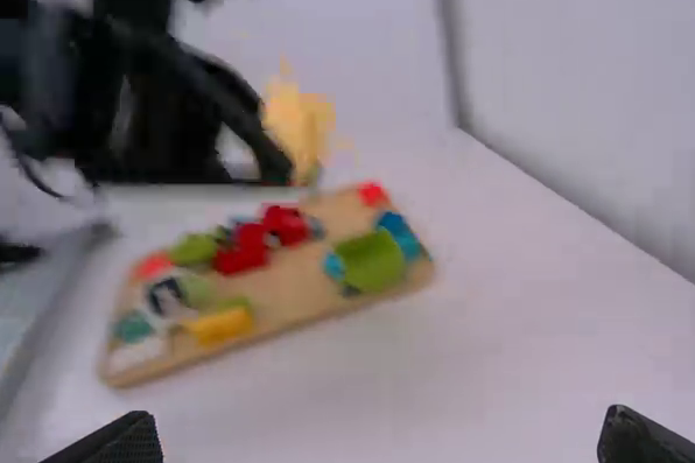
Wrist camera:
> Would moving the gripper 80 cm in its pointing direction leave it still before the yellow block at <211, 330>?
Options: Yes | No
No
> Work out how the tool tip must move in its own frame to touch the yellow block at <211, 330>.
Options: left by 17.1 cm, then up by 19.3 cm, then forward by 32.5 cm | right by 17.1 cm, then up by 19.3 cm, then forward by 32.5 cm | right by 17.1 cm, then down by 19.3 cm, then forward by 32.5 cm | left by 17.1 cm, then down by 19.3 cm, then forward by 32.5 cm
left by 17.1 cm, then down by 19.3 cm, then forward by 32.5 cm
